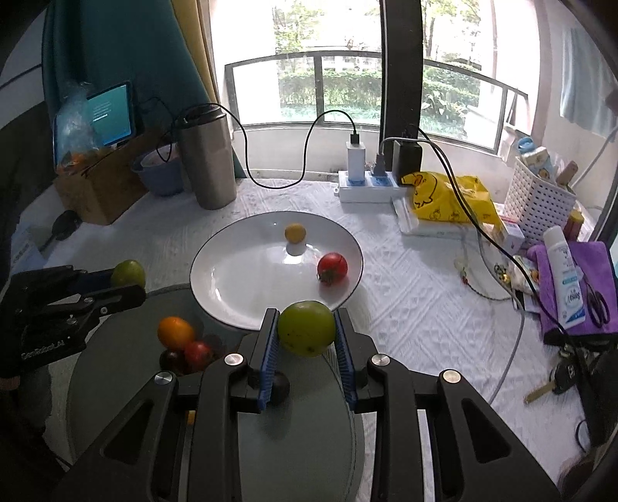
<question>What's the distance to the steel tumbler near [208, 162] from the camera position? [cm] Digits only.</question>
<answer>32.4</answer>
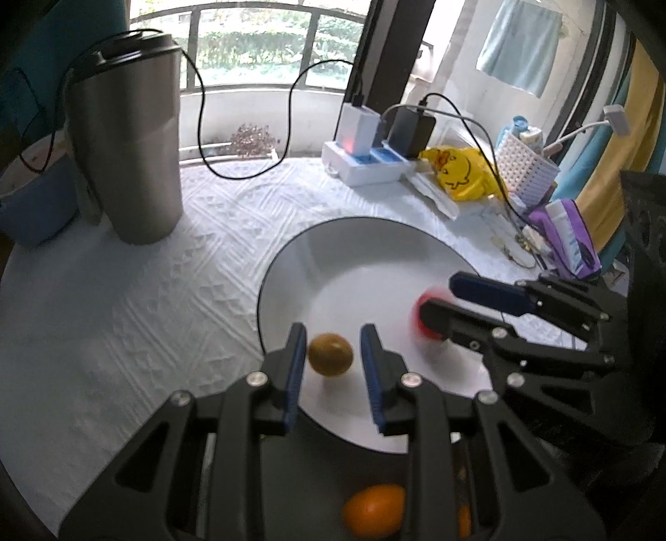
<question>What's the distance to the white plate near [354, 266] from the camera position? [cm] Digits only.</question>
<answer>19.9</answer>
